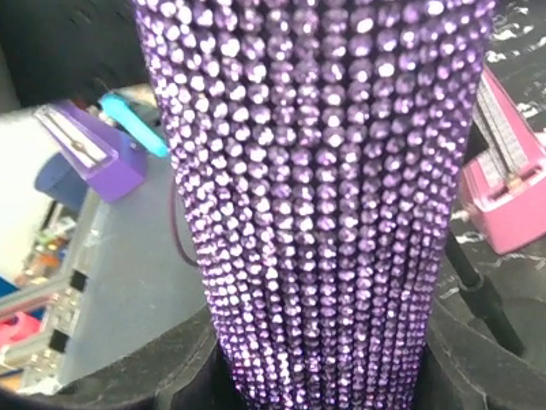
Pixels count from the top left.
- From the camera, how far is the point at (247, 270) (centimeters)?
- 7.5 centimeters.
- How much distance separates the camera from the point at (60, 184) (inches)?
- 99.8 inches.
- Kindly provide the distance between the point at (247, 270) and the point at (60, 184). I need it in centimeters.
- 264.0 centimeters.
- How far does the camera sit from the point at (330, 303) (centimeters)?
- 7.5 centimeters.
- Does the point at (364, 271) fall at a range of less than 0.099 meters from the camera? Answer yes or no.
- Yes.
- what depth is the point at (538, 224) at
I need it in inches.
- 19.4 inches.
